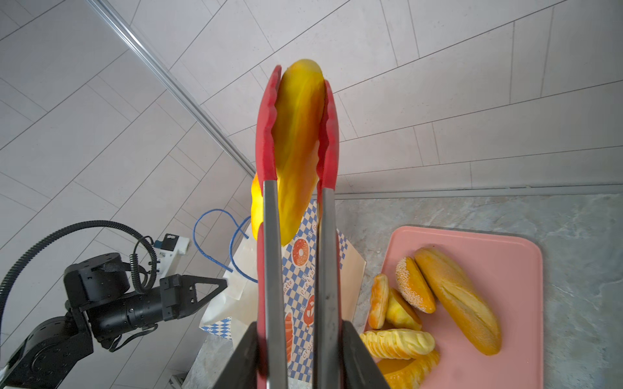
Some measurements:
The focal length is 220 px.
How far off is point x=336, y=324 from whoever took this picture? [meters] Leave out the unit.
0.082
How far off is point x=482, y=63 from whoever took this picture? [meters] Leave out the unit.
0.363
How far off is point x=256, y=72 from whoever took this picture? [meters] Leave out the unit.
0.562
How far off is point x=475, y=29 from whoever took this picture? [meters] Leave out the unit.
0.336
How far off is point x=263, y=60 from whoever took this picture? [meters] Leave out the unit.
0.528
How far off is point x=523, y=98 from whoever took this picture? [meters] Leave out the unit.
0.376
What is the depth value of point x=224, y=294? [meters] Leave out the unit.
0.420
